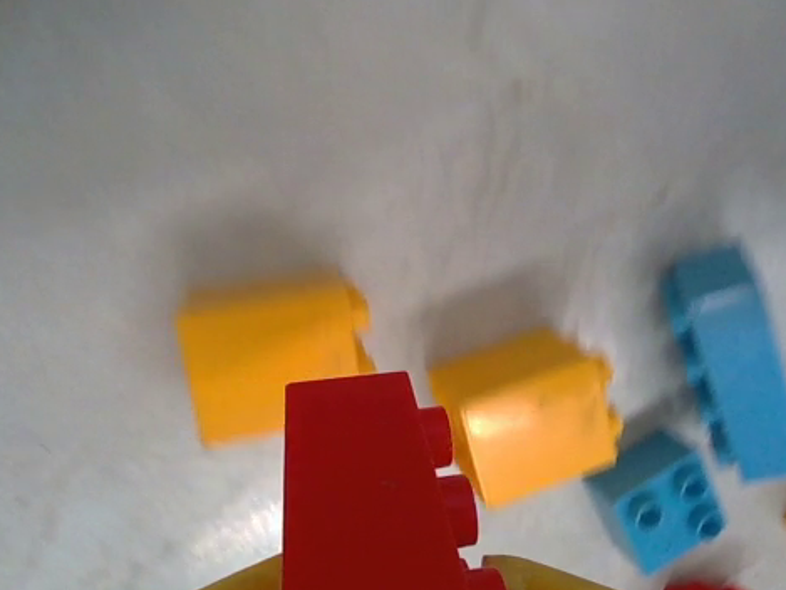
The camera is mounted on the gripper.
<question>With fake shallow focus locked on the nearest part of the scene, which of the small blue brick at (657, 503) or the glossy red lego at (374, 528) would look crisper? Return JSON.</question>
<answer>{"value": "the glossy red lego"}</answer>
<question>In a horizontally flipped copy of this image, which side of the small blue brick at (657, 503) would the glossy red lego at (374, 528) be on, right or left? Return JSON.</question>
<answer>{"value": "right"}</answer>
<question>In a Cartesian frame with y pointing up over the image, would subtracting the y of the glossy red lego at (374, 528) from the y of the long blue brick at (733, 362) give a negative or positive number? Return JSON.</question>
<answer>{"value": "positive"}</answer>
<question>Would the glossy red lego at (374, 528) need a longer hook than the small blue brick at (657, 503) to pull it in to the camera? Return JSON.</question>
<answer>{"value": "no"}</answer>
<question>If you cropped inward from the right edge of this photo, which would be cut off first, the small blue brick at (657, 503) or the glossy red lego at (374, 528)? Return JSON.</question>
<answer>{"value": "the small blue brick"}</answer>
